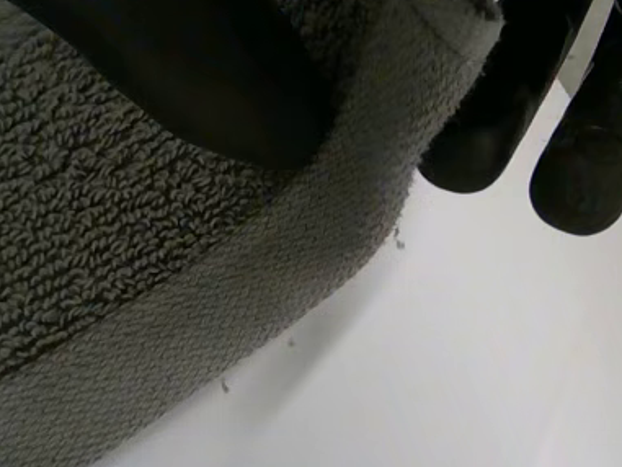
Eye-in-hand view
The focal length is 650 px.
What depth does the camera see the spot at column 430, row 366 at, in centimeters? A rough figure will do. Answer in a sentence.
It's roughly 25 centimeters from the lens.
Can you tell how far the spot at column 363, row 456 is from the camera, in centimeters? A rough figure will do. Tell me briefly.
Somewhere near 21 centimeters.
What is the distance between the camera and the spot at column 524, row 368, in centimeters? A rough figure will do. Answer in a sentence.
I'd say 30 centimeters.
the depth at the spot at column 516, row 441, in centimeters? A rough figure will do. Answer in a sentence.
Its depth is about 27 centimeters.
What is the depth value of the spot at column 116, row 449, in centimeters? A rough figure will do. Tell me briefly.
Depth: 16 centimeters.
